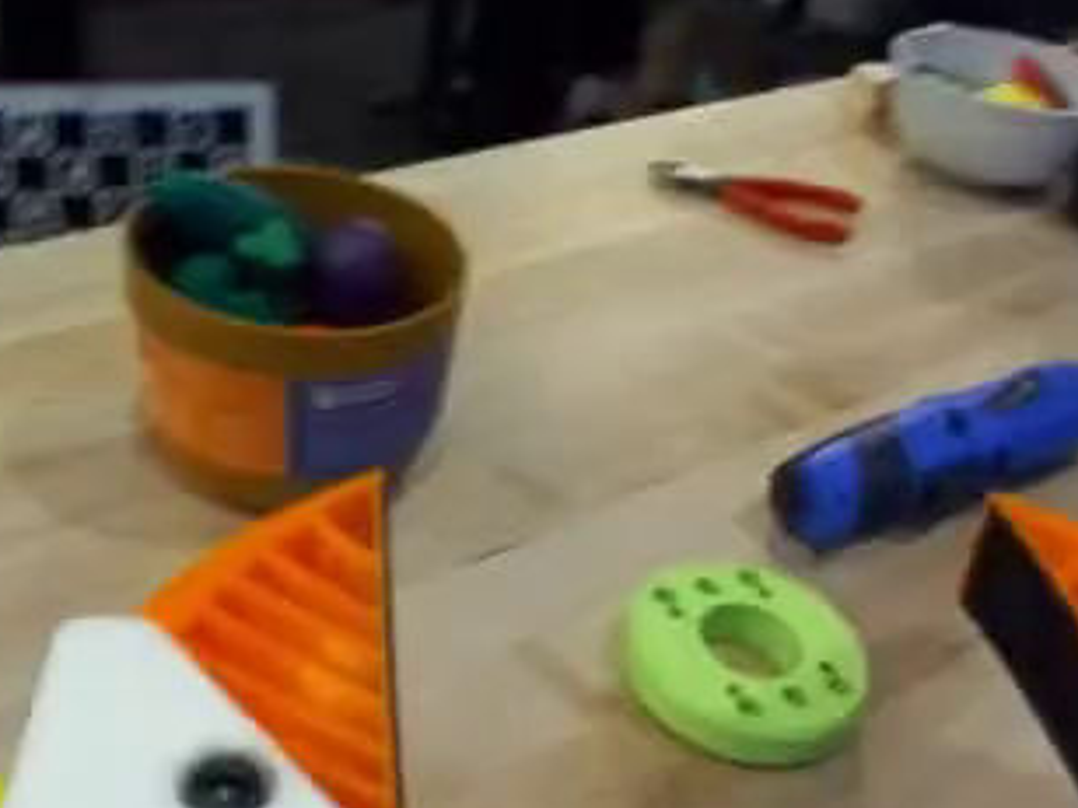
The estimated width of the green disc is 3 inches.
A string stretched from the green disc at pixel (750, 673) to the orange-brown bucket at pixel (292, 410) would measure 8 inches.
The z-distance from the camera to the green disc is 19 inches.
